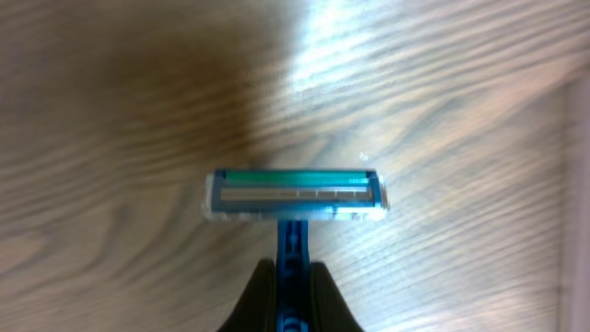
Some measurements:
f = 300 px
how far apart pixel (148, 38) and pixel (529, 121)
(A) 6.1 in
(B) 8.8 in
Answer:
A
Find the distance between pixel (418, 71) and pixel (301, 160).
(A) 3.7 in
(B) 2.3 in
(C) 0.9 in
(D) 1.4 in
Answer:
B
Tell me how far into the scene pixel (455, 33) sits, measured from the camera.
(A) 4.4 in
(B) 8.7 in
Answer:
A
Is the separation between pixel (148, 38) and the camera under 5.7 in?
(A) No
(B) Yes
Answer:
B
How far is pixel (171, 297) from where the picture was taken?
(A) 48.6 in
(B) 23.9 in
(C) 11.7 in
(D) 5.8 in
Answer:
D
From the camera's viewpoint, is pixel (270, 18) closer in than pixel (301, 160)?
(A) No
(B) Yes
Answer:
B
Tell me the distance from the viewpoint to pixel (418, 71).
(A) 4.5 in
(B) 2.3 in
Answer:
A
